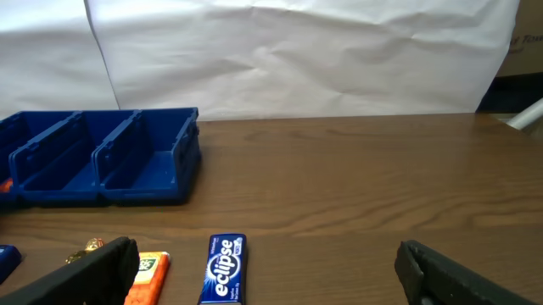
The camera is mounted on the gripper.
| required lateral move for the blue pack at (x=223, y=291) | Left |
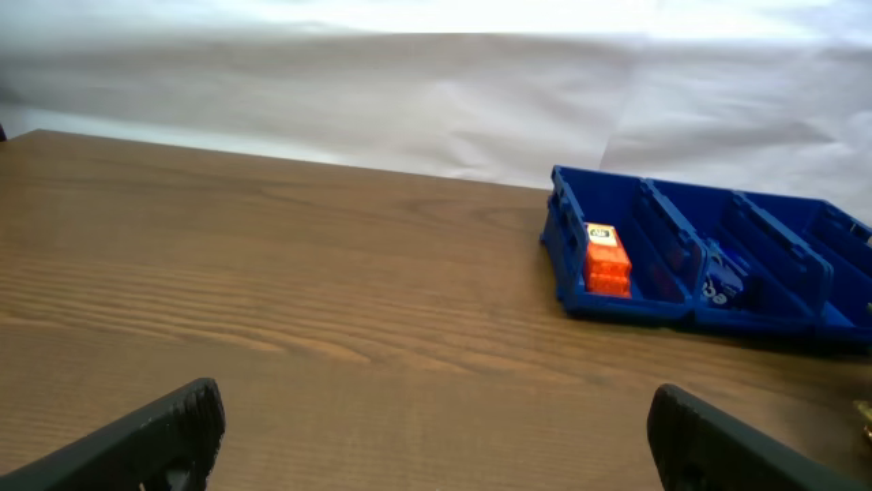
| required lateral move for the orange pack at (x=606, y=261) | Right |
